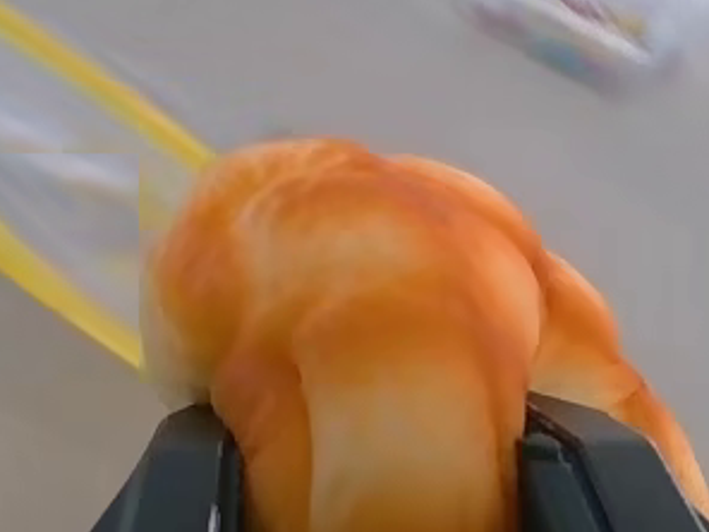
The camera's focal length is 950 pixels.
How far off is the orange snack @ [365, 298] from whoever took this picture? Tell me briefly.
Answer:
The depth is 0.072 meters.
How far is the spot at pixel [324, 214] from where the picture was taken? Tell me briefly.
Answer:
0.079 meters from the camera.
Do you think the spot at pixel [600, 106] or the spot at pixel [211, 231] is closer to the camera? Tell me briefly.
Answer:
The spot at pixel [211, 231], it seems.
